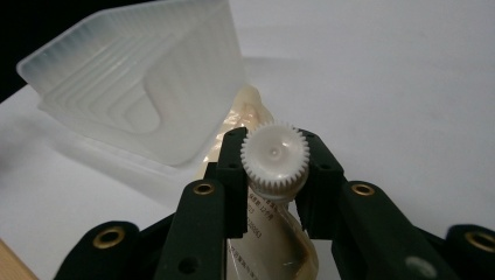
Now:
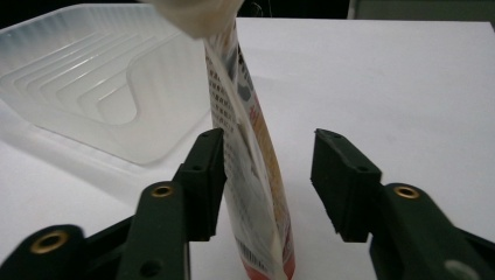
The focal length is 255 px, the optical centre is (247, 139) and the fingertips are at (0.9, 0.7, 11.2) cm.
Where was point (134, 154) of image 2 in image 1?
[165, 157]
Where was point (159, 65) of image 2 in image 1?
[175, 68]
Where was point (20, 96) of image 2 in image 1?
[62, 111]
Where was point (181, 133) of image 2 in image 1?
[207, 132]
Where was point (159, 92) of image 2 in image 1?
[179, 96]
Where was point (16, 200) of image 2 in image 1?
[73, 204]
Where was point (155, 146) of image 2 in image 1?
[183, 148]
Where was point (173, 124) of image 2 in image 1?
[197, 124]
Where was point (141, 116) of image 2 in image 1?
[165, 122]
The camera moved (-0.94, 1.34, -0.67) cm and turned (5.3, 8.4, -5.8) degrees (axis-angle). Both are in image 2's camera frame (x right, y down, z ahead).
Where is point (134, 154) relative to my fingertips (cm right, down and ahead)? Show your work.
In image 1: (165, 157)
Lens distortion: small
Without the rotation = (165, 157) rotated by (-5.3, -8.4, 5.8) degrees = (118, 172)
Parallax in y = 172 - 154 = 18 px
Pixels from centre = 172 - 139 = 33 px
Depth = (focal length × move down - pixels from centre × move ahead) / parallax = (255 × 1.34 - 33 × (-0.67)) / 18 = (341.7 - (-22.11)) / 18 = 363.81 / 18 = 20.2 cm
Right of the camera = (x - centre x) × depth / focal length = (134 - 247) × 20.2 / 255 = -9.0 cm
Down from the camera = (y - centre y) × depth / focal length = (154 - 139) × 20.2 / 255 = 1.2 cm
From the fingertips = (right, down, depth) - fingertips = (-9.0, 1.2, 20.2) - (0.9, 0.7, 11.2) = (-9.9, 0.5, 9.0) cm
Would closing now pinch that exact spot? no
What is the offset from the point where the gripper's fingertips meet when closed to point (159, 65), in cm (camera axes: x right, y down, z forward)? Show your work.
In image 1: (175, 68)
Lens distortion: small
Without the rotation = (175, 68) rotated by (-5.3, -8.4, 5.8) degrees = (142, 81)
Parallax in x = 142 - 159 = -17 px
Pixels from centre = 142 - 247 = -105 px
Depth = (focal length × move right - pixels from centre × move ahead) / parallax = (255 × (-0.94) - (-105) × (-0.67)) / (-17) = (-239.7 - 70.35) / (-17) = -310.05 / (-17) = 18.2 cm
Right of the camera = (x - centre x) × depth / focal length = (159 - 247) × 18.2 / 255 = -6.3 cm
Down from the camera = (y - centre y) × depth / focal length = (65 - 139) × 18.2 / 255 = -5.3 cm
From the fingertips = (right, down, depth) - fingertips = (-6.3, -5.3, 18.2) - (0.9, 0.7, 11.2) = (-7.2, -6.0, 7.0) cm
Would closing now pinch that exact spot? no
